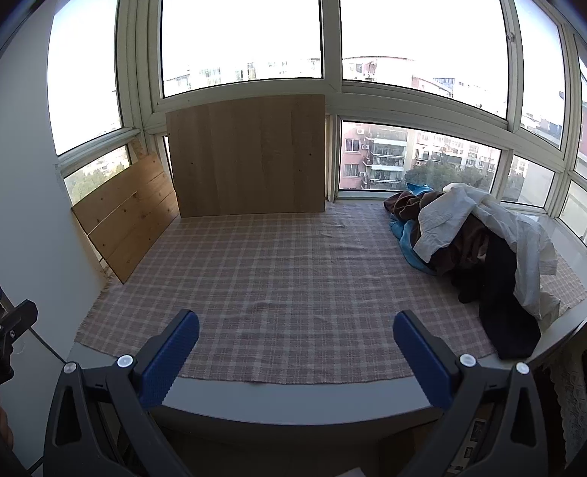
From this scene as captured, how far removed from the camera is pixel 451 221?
1.605 ft

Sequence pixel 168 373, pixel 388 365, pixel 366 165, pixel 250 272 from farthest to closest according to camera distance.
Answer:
pixel 366 165 > pixel 250 272 > pixel 388 365 > pixel 168 373

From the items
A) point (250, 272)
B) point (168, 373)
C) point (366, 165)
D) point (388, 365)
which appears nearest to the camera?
point (168, 373)

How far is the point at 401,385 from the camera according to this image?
1.055 feet

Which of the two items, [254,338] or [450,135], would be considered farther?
[450,135]

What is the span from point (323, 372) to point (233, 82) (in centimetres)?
86.8

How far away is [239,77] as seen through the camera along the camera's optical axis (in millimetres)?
644

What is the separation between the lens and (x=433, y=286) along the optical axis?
1.663ft

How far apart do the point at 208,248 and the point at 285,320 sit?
1.143 feet

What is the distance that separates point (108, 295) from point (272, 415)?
21.56 inches

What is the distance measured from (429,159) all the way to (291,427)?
3.305ft

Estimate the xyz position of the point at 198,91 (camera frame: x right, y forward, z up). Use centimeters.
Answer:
(-32.9, 64.0, 51.0)

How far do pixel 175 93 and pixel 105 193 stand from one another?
0.440m

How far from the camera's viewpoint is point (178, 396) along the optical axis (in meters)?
0.309

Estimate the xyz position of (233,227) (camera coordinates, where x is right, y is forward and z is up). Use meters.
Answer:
(-0.199, 0.761, 0.038)

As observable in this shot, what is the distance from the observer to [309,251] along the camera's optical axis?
644 mm

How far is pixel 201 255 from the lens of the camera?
25.24 inches

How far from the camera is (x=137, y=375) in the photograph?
5.9 cm

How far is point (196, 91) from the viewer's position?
0.641 metres

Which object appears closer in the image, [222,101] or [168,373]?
[168,373]

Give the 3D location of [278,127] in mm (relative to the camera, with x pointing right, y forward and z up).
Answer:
(-49, 685, 353)

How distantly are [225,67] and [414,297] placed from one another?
0.906 m

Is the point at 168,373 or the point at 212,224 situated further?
the point at 212,224
